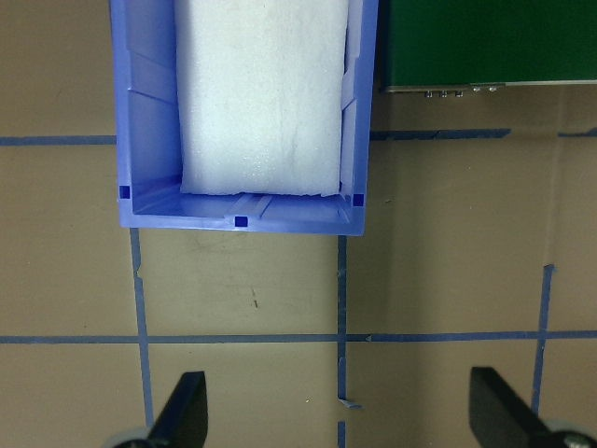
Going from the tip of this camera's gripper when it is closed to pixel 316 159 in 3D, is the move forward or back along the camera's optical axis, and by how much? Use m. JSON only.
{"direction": "forward", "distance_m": 0.287}

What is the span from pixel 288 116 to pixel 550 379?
451 millimetres

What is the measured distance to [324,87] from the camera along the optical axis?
433 mm

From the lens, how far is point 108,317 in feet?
1.711

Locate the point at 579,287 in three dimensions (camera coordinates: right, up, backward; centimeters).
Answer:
(32.8, -7.5, -50.9)

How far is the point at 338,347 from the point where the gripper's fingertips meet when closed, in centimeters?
37.8

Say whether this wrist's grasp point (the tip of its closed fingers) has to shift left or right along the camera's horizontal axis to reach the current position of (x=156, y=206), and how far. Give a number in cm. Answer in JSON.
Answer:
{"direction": "left", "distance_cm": 14.3}

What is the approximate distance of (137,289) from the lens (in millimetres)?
514

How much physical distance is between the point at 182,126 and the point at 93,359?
0.314m

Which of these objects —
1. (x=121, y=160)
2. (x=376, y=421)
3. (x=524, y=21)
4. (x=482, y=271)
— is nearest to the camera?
(x=121, y=160)

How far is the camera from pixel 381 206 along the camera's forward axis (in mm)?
493

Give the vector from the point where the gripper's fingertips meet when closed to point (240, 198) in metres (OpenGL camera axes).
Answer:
(-0.076, 0.084, -0.282)

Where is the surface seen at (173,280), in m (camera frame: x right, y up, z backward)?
(-0.153, -0.068, -0.512)

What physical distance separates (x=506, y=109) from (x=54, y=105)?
496 mm

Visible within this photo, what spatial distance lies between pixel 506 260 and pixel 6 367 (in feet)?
2.045

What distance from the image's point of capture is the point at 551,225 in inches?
19.48

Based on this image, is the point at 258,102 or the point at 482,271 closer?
the point at 258,102

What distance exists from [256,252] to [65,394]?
307mm

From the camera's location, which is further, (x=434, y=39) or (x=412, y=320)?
(x=412, y=320)

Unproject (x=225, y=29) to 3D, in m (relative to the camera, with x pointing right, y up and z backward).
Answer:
(-0.076, 0.191, -0.424)

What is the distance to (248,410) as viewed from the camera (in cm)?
54.3

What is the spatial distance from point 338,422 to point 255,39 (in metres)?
0.458

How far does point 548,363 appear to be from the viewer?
52.8 cm

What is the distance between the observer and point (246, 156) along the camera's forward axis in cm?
44.7

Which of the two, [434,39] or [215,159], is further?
[215,159]

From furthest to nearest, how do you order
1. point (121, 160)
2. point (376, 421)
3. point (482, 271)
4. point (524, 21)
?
point (376, 421) > point (482, 271) > point (524, 21) > point (121, 160)

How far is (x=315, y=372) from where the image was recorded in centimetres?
53.2
